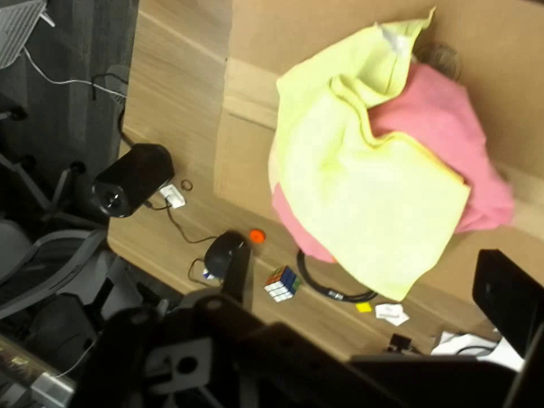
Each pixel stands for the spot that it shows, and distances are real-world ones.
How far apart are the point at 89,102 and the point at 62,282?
3.034 feet

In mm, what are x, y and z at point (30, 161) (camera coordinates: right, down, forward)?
(-1459, -259, 2575)

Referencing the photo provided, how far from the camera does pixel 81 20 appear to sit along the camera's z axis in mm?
1845

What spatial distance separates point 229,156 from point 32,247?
6.087 ft

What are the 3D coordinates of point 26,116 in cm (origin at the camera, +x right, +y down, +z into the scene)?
(-137.0, -48.9, 237.6)

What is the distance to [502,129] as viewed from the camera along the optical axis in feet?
1.374

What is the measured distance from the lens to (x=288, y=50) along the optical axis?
461mm

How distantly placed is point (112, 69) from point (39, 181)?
1.168 metres

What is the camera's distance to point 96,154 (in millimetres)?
2331

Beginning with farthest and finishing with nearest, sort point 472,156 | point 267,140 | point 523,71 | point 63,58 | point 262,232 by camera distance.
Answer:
point 63,58
point 262,232
point 267,140
point 523,71
point 472,156

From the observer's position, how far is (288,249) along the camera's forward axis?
1039mm

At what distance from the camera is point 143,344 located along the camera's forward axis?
97mm

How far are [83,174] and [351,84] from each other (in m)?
2.404

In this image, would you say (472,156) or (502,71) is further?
(502,71)

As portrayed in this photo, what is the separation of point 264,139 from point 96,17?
1621 mm

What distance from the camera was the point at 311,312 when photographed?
114.8cm

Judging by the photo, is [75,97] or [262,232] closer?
[262,232]

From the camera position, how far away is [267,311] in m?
1.228

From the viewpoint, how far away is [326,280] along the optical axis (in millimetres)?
1049

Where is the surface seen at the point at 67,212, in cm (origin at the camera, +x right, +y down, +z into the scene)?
(-125.8, 5.1, 261.0)

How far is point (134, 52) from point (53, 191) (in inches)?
83.35

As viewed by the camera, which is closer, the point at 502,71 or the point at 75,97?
the point at 502,71

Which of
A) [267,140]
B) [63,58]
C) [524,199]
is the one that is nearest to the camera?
[524,199]
